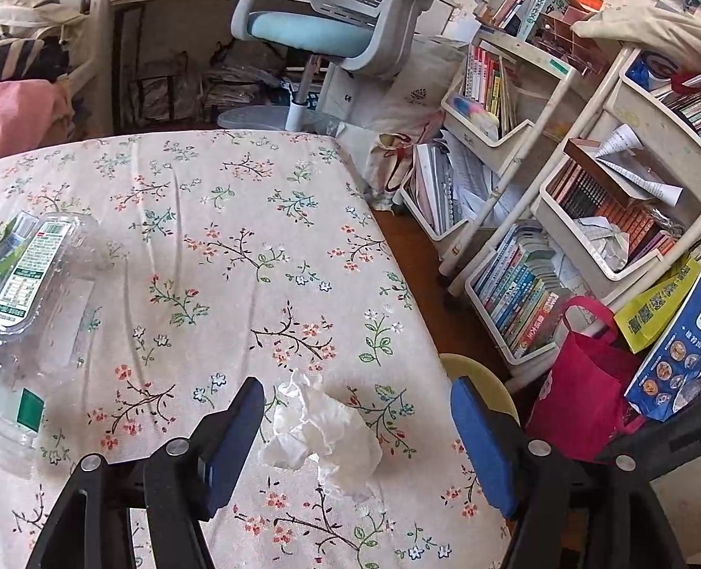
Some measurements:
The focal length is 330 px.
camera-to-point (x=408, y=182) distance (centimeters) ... 94
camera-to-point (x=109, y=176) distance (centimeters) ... 25
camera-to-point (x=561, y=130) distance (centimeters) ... 57
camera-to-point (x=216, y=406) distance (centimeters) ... 16
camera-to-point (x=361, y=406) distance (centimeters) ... 19
